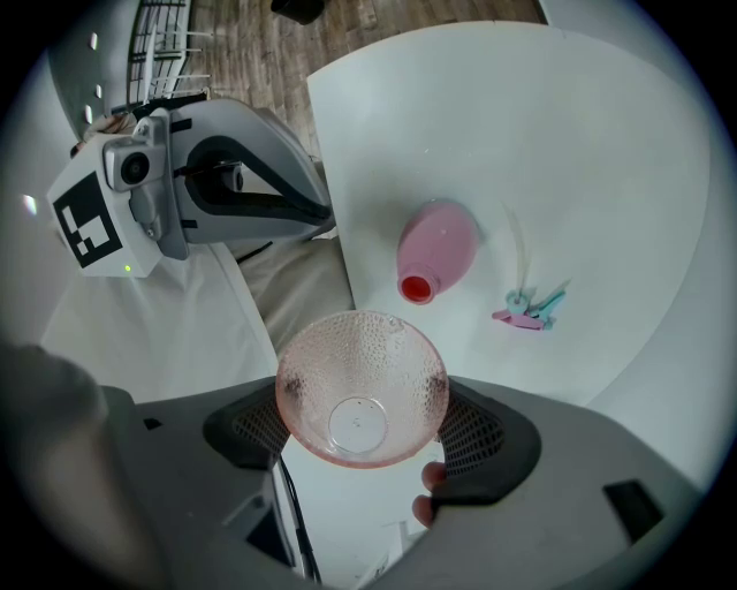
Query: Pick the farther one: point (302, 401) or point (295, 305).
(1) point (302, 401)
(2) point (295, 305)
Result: (2)
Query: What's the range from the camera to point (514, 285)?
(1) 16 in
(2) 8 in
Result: (2)
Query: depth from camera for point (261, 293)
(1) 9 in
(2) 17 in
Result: (1)
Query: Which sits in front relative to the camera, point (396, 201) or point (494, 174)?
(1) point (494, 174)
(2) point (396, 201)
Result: (1)
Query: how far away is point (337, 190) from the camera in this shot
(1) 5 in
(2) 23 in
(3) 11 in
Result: (3)
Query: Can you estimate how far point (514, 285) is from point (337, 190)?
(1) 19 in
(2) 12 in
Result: (2)
